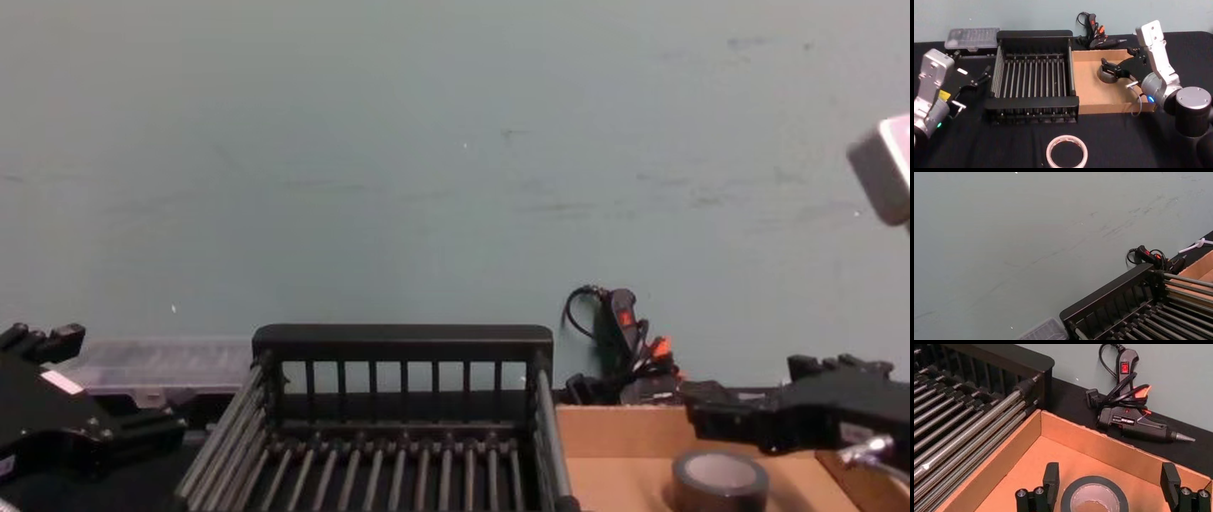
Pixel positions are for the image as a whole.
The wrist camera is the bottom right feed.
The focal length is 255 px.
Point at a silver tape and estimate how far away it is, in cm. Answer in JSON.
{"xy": [1094, 501], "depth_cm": 24.8}
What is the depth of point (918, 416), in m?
0.300
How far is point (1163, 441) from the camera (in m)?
0.321
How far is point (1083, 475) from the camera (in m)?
0.271
